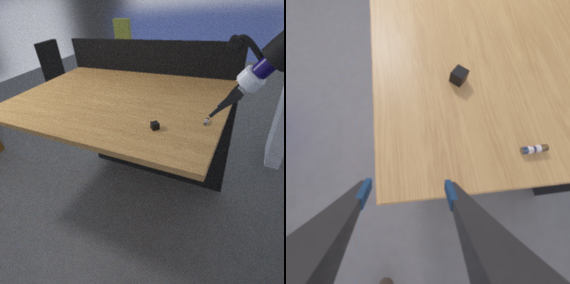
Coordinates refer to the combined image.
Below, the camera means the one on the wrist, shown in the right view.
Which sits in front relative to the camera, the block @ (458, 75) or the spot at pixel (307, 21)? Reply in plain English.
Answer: The nearer one is the block @ (458, 75).
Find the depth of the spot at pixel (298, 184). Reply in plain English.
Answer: It's about 123 cm away.
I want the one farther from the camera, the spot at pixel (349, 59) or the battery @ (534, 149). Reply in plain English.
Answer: The spot at pixel (349, 59), it's more distant.
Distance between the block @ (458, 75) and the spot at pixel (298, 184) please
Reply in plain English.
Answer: Close to 135 cm.
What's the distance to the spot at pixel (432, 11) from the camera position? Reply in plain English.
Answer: About 51 cm from the camera.
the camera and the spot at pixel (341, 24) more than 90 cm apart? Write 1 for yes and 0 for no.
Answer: 1
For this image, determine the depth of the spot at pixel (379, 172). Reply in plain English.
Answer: Its depth is about 35 cm.
